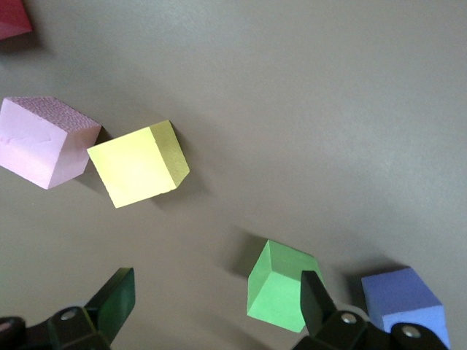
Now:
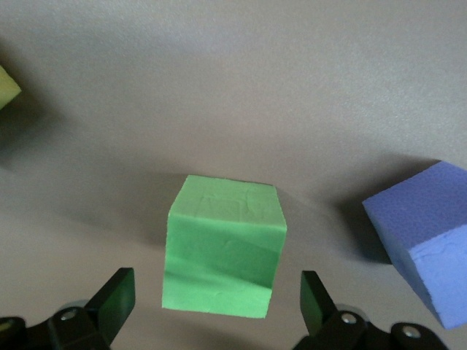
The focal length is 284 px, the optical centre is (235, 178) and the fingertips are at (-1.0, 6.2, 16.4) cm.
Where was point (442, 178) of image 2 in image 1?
[409, 278]
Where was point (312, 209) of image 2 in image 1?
[333, 276]
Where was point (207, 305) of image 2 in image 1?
[272, 319]
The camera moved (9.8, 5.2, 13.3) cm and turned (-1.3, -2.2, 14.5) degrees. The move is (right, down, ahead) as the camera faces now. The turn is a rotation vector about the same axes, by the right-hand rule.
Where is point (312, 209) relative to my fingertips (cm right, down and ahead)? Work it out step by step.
Match in image 1: (333, 276)
Lens distortion: small
Without the rotation = (333, 276) rotated by (1.3, 2.2, -14.5) degrees = (366, 241)
Disparity in x = 366 − 312 = 54 px
Pixels from centre = 366 − 235 = 131 px
Depth = (focal length × move right − pixels from centre × move ahead) / disparity = (284 × 9.8 − 131 × 13.3) / 54 = (2783.2 − 1742.3) / 54 = 1040.9 / 54 = 19.3 cm
Right of the camera = (x − centre x) × depth / focal length = (312 − 235) × 19.3 / 284 = 5.2 cm
Down from the camera = (y − centre y) × depth / focal length = (209 − 178) × 19.3 / 284 = 2.1 cm
Offset = (right, down, depth) − fingertips = (5.2, 2.1, 19.3) − (-1.0, 6.2, 16.4) = (6.2, -4.1, 2.9) cm
If I closed now, would that point be between the fingertips? no
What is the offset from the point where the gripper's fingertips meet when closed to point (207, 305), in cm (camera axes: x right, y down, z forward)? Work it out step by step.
Match in image 1: (272, 319)
Lens distortion: small
Without the rotation = (272, 319) rotated by (1.3, 2.2, -14.5) degrees = (316, 297)
Disparity in x = 316 − 207 = 109 px
Pixels from centre = 316 − 235 = 81 px
Depth = (focal length × move right − pixels from centre × move ahead) / disparity = (284 × 9.8 − 81 × 13.3) / 109 = (2783.2 − 1077.3) / 109 = 1705.9 / 109 = 15.7 cm
Right of the camera = (x − centre x) × depth / focal length = (207 − 235) × 15.7 / 284 = -1.5 cm
Down from the camera = (y − centre y) × depth / focal length = (305 − 178) × 15.7 / 284 = 7.0 cm
Offset = (right, down, depth) − fingertips = (-1.5, 7.0, 15.7) − (-1.0, 6.2, 16.4) = (-0.5, 0.8, -0.7) cm
If I closed now, would that point be between the fingertips? yes
